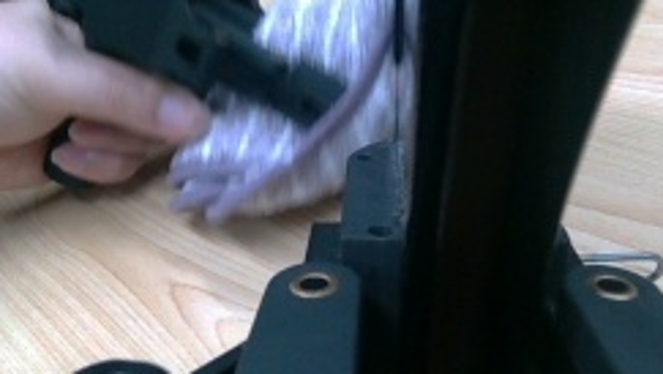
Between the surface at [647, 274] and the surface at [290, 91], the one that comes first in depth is the surface at [647, 274].
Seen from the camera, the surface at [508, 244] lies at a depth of 60 mm.
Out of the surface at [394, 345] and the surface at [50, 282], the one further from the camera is the surface at [50, 282].
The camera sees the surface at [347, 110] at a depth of 211 mm.
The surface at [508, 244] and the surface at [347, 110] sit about 155 mm from each other.
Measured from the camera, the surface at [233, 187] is 223 mm away.
